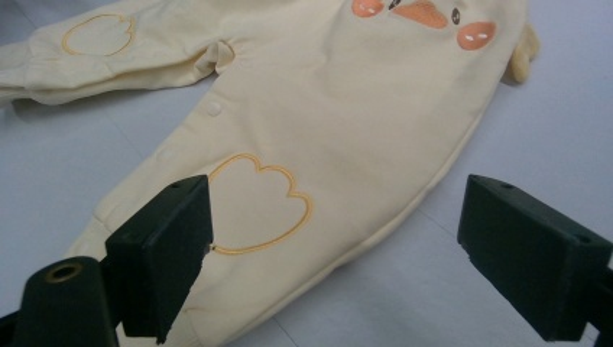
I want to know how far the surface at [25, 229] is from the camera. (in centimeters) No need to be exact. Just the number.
18

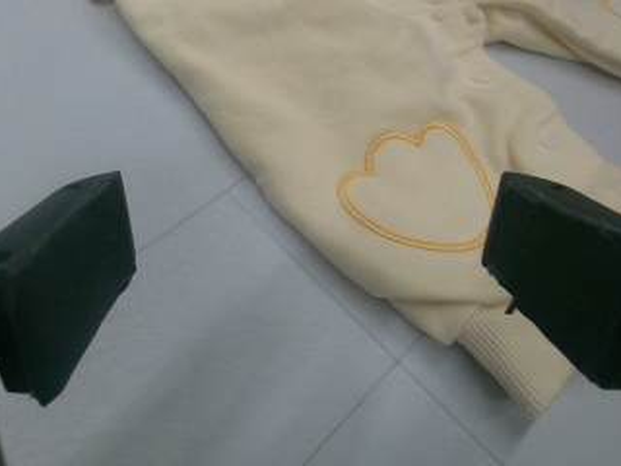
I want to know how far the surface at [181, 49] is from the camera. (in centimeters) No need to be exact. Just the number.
18

